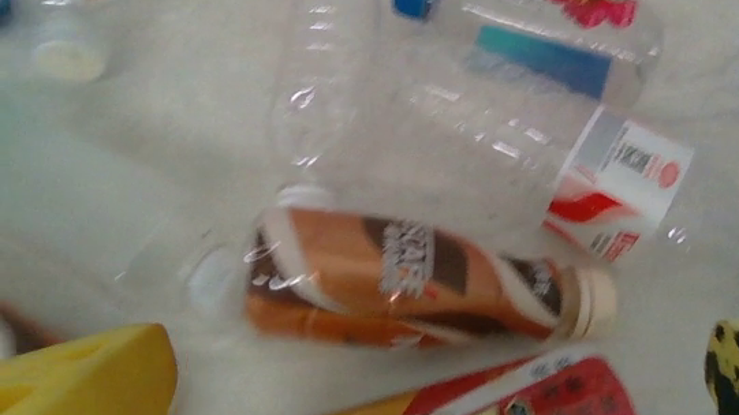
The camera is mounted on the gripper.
Prompt: What is the depth gap between the gripper fingertips and the brown bottle at (410, 284), along the approach direction only? Use centimeters.
Response: Around 10.5 cm

Prompt: sideways move needed to align with the brown bottle at (410, 284)? Use centimeters.
Response: 1.0 cm to the left

